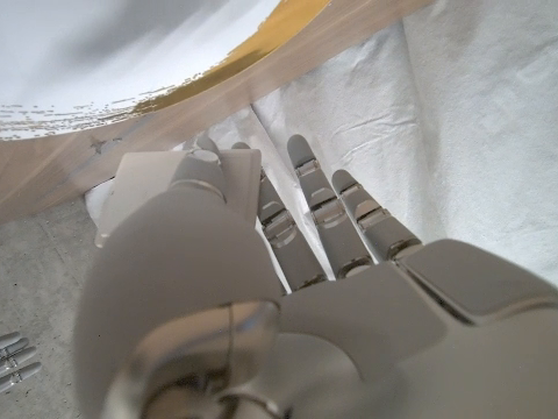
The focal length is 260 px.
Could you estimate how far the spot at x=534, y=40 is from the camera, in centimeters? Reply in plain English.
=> Roughly 35.7 centimeters.
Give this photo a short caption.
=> Grey robot hand near a gold-edged white surface
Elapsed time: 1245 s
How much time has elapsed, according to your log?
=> The elapsed time is 1245 seconds.
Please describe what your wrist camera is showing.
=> A grey robotic hand with jointed fingers reaches over white cloth or paper, next to a wooden surface and a white, gold-edged object, with grey concrete-like floor at the lower left.
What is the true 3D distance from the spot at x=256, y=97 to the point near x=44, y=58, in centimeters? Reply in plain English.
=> Somewhere around 39.7 centimeters.
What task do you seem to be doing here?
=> Possibly wiping or handling a gold-rimmed dish
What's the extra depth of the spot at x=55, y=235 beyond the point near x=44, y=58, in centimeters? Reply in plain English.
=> Estimated 61.4 centimeters.
